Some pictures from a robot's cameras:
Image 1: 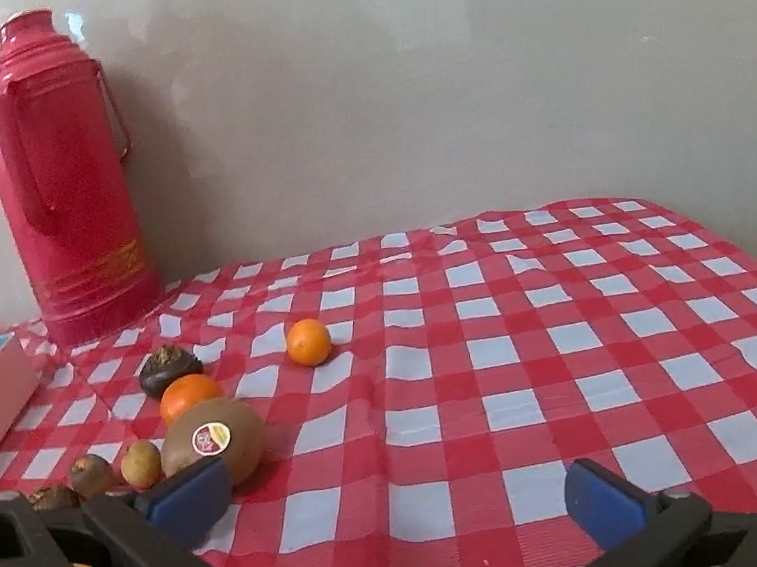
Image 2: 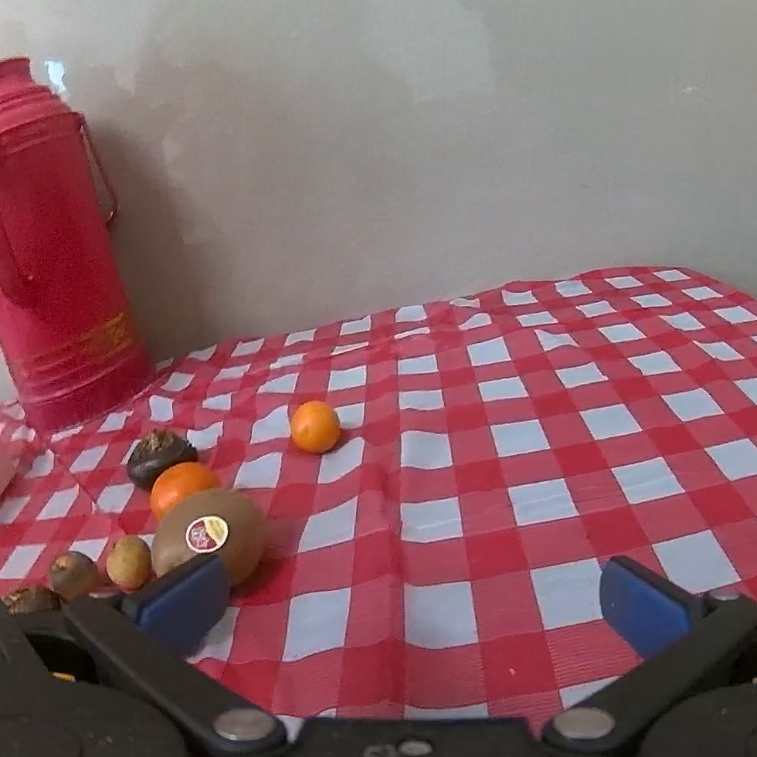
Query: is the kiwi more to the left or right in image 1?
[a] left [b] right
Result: a
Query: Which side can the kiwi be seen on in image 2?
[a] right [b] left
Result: b
